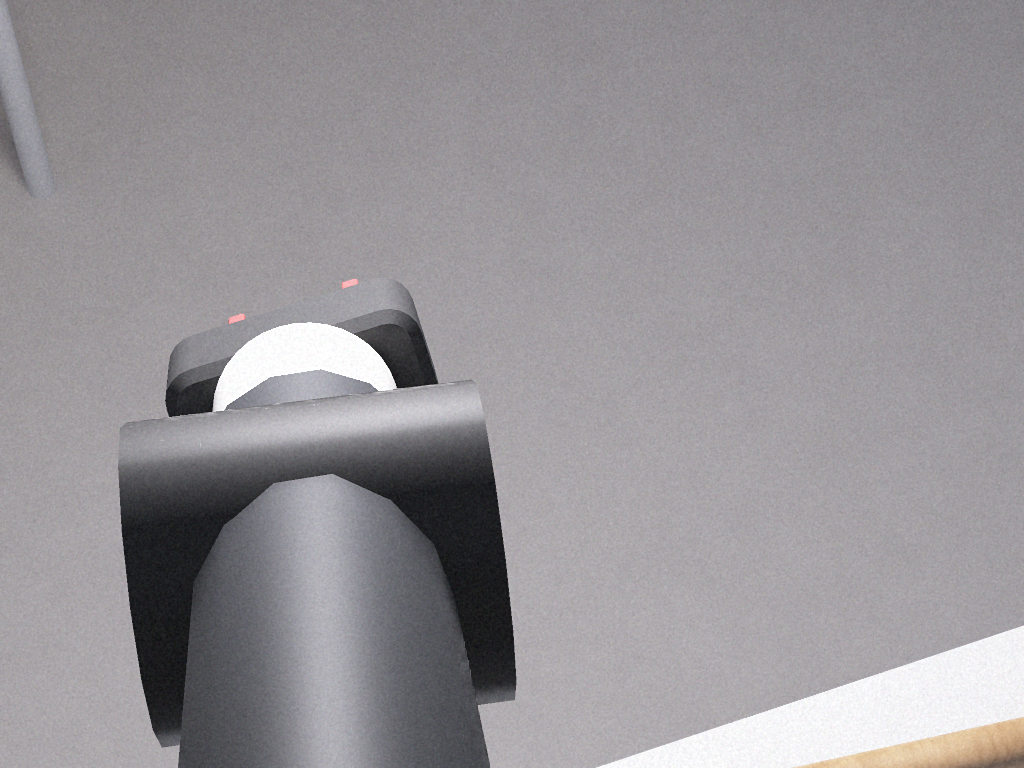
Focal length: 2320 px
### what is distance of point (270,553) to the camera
approx. 577 mm

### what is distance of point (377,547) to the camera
approx. 583 mm

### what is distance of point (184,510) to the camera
approx. 622 mm

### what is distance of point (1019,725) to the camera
approx. 1101 mm

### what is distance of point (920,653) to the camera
approx. 2046 mm

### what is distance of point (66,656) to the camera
approx. 2055 mm

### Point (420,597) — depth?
approx. 567 mm

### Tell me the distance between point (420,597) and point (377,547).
approx. 23 mm

